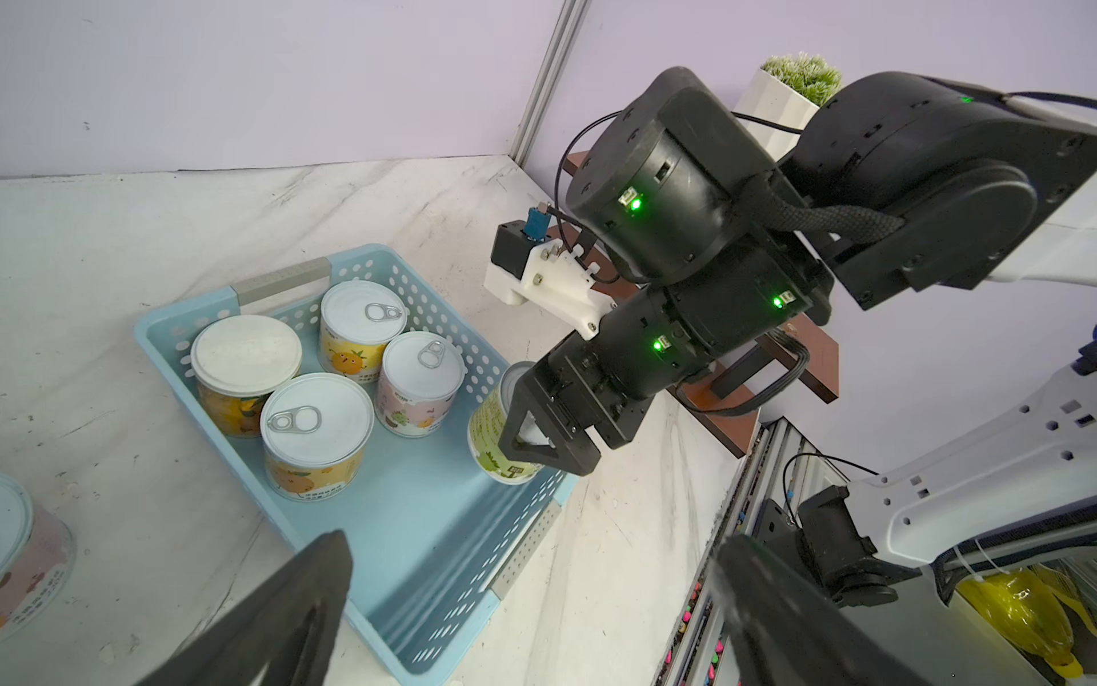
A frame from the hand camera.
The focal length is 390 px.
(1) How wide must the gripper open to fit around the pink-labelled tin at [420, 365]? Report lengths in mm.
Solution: around 66 millimetres
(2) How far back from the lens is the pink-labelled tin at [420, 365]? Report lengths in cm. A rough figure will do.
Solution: around 36 centimetres
